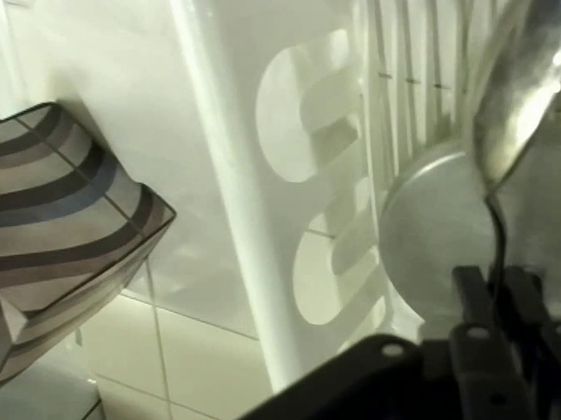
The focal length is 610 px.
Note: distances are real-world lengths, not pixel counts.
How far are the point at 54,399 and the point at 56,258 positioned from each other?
291 mm

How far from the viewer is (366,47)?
31.4 cm

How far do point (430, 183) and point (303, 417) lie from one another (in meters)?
0.189

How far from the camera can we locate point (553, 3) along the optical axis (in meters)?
0.134

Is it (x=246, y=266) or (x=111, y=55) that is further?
(x=111, y=55)

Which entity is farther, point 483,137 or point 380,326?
point 380,326

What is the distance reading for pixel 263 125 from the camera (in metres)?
0.380

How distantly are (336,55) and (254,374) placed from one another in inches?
11.42

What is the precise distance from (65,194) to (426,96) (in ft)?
0.774

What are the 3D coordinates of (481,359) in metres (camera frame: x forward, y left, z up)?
(0.112, -0.038, -0.029)

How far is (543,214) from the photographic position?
10.00 inches

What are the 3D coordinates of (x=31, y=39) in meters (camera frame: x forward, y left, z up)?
(0.446, 0.163, 0.114)

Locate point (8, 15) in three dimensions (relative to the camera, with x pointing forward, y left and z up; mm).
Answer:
(447, 177, 129)

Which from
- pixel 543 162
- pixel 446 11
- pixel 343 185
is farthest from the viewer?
pixel 343 185

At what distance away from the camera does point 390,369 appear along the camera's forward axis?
11.1 cm

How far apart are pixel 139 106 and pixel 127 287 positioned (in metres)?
0.171

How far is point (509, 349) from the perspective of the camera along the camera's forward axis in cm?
11.5

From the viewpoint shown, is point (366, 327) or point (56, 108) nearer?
point (366, 327)

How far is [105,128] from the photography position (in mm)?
443

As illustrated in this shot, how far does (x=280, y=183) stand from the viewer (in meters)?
0.271

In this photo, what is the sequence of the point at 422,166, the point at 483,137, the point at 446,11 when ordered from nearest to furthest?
the point at 483,137
the point at 422,166
the point at 446,11

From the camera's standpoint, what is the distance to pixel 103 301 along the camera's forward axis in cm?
45.5

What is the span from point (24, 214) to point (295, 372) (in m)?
0.188
